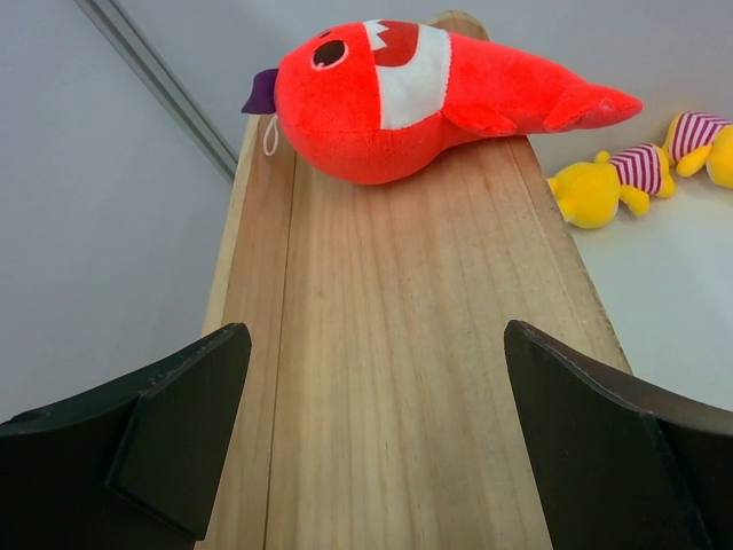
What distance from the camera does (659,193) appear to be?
2.314 feet

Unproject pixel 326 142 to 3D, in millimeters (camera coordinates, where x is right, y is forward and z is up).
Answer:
(-28, 271, 81)

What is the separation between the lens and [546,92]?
0.877ft

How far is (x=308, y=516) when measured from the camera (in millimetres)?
214

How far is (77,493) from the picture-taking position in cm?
6.6

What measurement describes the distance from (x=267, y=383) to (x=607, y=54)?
2.222ft

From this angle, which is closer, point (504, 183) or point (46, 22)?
point (504, 183)

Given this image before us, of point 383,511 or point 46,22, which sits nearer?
point 383,511

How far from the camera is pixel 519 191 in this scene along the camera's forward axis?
28.5 centimetres

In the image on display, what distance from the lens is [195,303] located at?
55.3cm

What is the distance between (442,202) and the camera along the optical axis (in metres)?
0.304

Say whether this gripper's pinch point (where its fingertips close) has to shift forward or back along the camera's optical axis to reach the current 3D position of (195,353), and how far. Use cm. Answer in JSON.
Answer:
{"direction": "back", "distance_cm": 3.5}

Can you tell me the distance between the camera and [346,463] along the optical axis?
0.223 m

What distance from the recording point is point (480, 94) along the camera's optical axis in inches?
10.79

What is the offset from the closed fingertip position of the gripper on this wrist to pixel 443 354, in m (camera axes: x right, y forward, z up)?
(0.037, 0.089, -0.023)

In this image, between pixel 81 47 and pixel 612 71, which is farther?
pixel 612 71

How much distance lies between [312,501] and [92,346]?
11.63 inches

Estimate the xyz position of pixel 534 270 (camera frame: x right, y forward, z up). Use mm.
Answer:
(90, 248, 3)

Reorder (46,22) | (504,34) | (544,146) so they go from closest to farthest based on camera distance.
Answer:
(46,22)
(504,34)
(544,146)

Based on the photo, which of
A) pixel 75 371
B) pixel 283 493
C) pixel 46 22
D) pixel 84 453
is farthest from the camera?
pixel 46 22

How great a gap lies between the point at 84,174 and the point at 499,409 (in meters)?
0.461

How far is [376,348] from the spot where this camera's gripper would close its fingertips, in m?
0.109

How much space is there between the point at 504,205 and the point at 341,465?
0.181m

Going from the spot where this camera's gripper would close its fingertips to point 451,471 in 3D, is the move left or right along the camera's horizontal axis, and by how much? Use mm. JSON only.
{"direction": "right", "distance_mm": 35}

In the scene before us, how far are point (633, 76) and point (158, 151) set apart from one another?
0.696m

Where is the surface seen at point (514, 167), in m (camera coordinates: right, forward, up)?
(0.095, 0.299, 0.072)

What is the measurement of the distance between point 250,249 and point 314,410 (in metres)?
0.112
